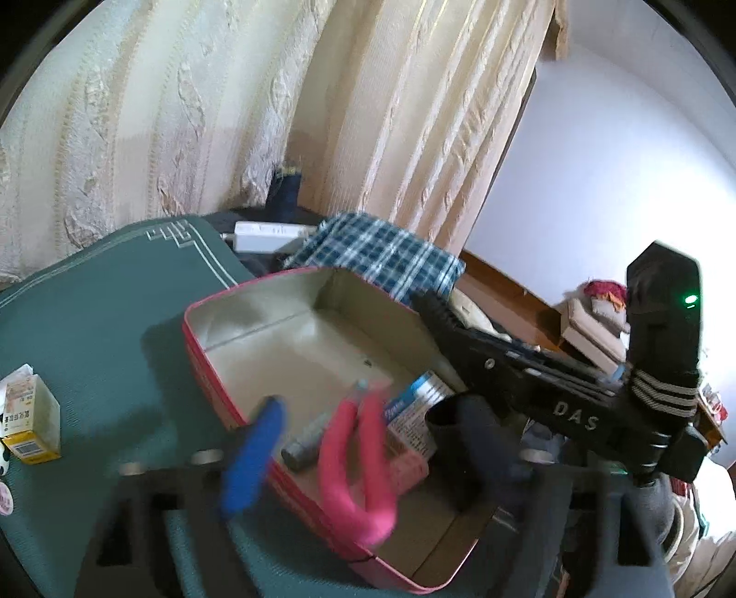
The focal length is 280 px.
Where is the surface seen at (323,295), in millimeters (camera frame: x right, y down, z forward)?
(-54, -30, 310)

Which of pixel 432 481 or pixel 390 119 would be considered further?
pixel 390 119

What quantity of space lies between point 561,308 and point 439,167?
2.248m

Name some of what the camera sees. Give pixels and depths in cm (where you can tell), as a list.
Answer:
- grey tube [308,442]: 17.5 cm
- bent pink foam roller [354,465]
- pink-sided open box [216,368]
- blue-and-white packet [413,400]: 23.0 cm
- yellow carton [28,423]
- black cup [445,428]: 18.0 cm

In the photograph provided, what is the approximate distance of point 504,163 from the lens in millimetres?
2009

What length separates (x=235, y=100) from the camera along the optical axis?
0.315 meters

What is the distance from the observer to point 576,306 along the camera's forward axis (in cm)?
201.2

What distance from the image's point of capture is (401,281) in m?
0.325

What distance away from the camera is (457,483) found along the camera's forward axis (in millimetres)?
184

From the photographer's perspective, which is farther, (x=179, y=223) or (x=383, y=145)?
(x=383, y=145)

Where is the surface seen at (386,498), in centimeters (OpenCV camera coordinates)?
(0.8, 9.9, 13.7)

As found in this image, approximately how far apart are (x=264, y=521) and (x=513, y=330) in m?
2.250

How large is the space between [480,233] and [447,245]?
4.193ft

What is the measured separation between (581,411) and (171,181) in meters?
0.542

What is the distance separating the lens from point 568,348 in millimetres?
2083

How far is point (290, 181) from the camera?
1.326ft

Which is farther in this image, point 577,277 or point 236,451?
point 577,277

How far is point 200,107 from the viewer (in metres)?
0.277
